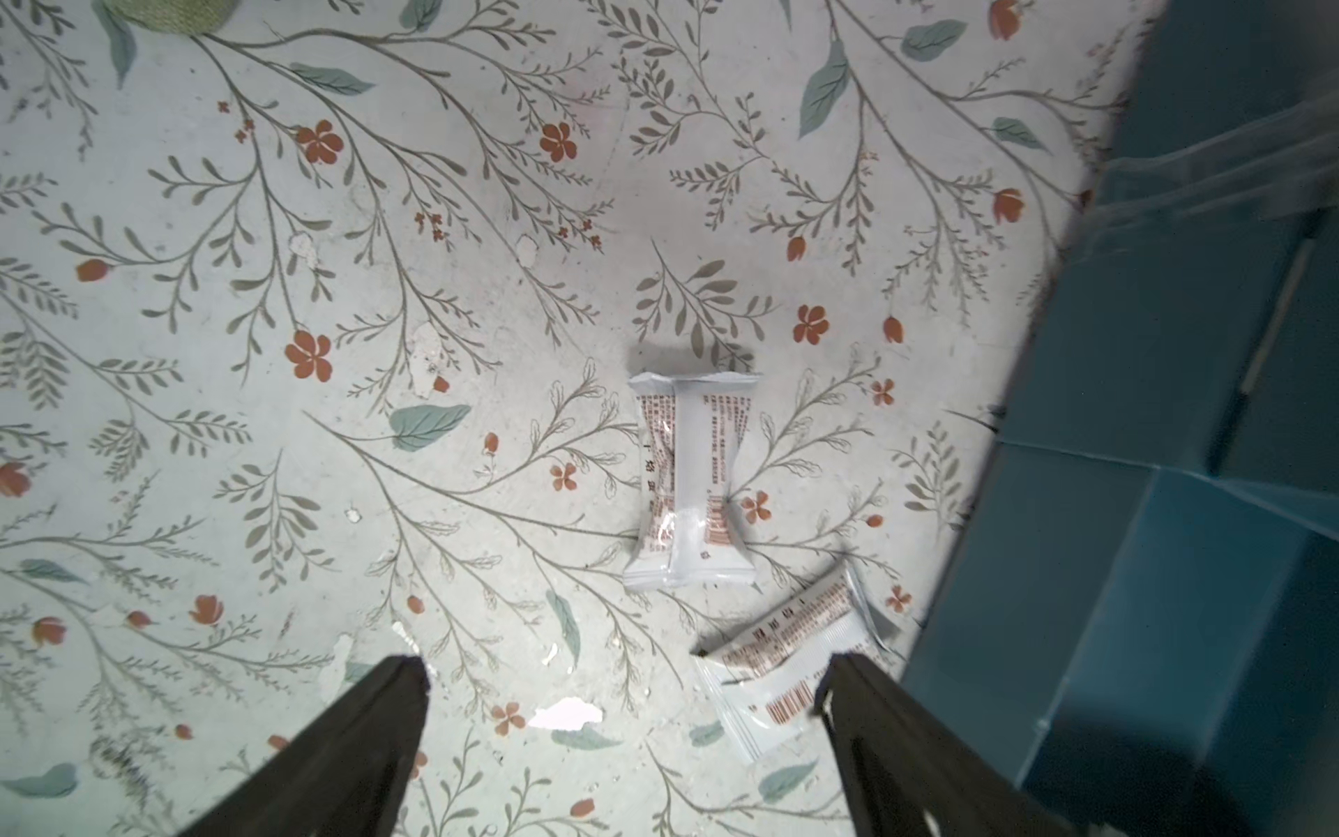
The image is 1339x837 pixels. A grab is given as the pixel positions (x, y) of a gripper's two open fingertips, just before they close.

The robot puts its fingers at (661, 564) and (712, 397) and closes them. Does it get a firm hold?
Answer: No

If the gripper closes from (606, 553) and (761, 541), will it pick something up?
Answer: Yes

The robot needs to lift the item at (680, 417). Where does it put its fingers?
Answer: [[625, 482], [747, 484]]

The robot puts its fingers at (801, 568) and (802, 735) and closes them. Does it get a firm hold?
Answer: Yes

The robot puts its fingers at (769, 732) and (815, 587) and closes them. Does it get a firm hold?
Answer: No

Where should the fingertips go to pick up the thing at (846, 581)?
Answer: [[757, 597], [825, 721]]

